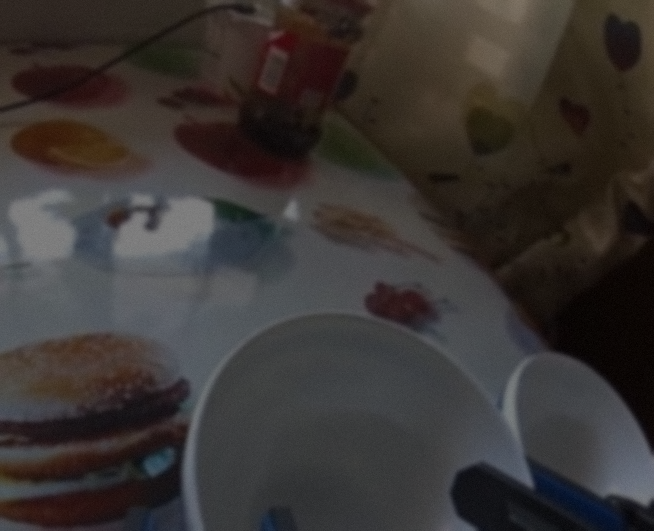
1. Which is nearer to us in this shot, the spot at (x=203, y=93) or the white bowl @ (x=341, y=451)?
white bowl @ (x=341, y=451)
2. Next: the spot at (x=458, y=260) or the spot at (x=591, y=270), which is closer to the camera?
spot at (x=458, y=260)
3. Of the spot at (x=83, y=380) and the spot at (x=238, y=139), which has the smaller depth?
spot at (x=83, y=380)
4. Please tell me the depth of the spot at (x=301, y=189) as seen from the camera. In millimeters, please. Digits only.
360
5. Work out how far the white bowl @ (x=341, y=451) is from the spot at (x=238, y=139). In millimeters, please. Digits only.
286
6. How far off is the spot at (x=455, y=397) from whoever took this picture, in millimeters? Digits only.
161
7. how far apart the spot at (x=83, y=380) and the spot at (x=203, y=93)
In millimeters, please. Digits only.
325
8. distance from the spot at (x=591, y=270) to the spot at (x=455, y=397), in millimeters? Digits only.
483
